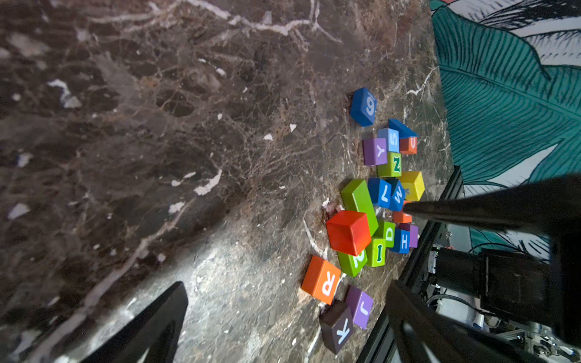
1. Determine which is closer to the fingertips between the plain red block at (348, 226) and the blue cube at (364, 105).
closer: the plain red block
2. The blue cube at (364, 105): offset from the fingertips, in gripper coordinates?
right 3.4 inches, up 2.1 inches and forward 6.8 inches
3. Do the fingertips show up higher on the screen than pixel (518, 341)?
yes
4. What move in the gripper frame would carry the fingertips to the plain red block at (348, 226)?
right 2.2 inches, down 1.3 inches and forward 3.2 inches
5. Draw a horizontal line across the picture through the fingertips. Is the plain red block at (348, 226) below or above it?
above
